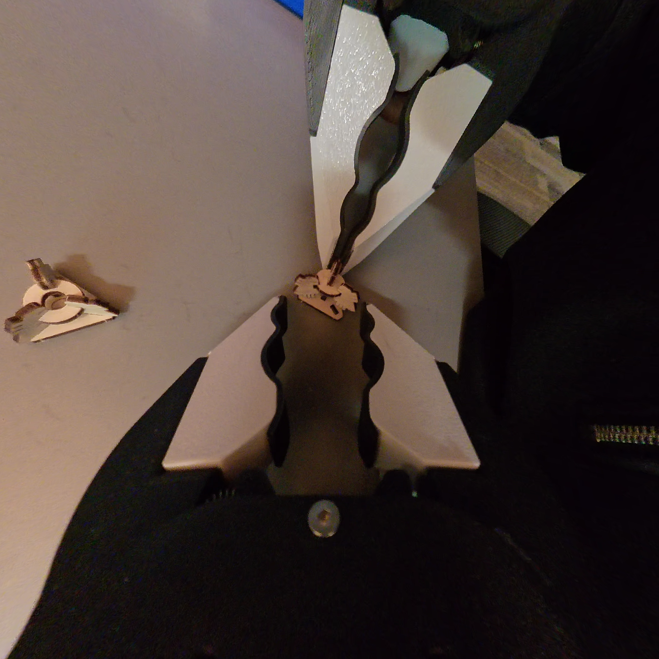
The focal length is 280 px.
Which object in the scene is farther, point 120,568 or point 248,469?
point 248,469

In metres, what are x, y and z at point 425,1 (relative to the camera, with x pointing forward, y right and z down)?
(0.099, 0.035, -0.118)

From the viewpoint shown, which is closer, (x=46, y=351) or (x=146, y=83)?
(x=46, y=351)

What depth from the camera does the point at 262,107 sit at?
185 mm

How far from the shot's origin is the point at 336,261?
15.2 centimetres

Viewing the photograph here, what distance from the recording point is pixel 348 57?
0.106m

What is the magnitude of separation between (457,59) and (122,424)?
0.202m

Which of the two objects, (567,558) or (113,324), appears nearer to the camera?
(567,558)

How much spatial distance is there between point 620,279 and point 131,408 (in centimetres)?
23.0

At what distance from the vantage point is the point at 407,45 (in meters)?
0.118

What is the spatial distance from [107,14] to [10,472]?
237 mm

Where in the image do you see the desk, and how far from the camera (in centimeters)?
(142, 142), 14.6 centimeters

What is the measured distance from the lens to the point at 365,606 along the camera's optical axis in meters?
0.041

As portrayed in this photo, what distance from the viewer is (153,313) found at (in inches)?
5.02

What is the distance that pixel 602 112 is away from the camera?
20.0 centimetres

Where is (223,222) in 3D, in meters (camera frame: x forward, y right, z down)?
(0.153, -0.059, -0.059)

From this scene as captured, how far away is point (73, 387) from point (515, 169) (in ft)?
8.129

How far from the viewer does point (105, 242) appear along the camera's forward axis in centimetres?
12.7
